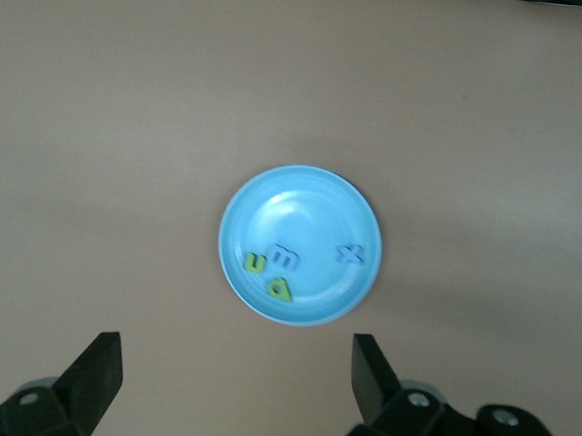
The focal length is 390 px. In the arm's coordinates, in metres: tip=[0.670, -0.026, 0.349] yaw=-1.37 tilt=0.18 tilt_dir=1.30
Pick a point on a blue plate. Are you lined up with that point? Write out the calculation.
Blue plate: at (300, 244)
Spot straight below the gripper: (297, 253)
Gap right in the picture ≈ 0.003 m
Gap up in the picture ≈ 0.012 m
Picture right, in the arm's axes = (cos(yaw), sin(yaw)) = (cos(-1.37), sin(-1.37)) = (0.199, -0.980)
Picture up, in the arm's axes = (-sin(yaw), cos(yaw)) = (0.980, 0.199)
Move = gap right * picture right + gap up * picture up = 0.003 * (0.199, -0.980) + 0.012 * (0.980, 0.199) = (0.012, -0.001) m
Target = tip + move = (0.670, -0.026) + (0.012, -0.001) = (0.682, -0.027) m
Distance to move = sqrt(0.012^2 + (-0.001)^2) = 0.012 m
Lined up (within 0.02 m)? 0.012 < 0.02, so yes
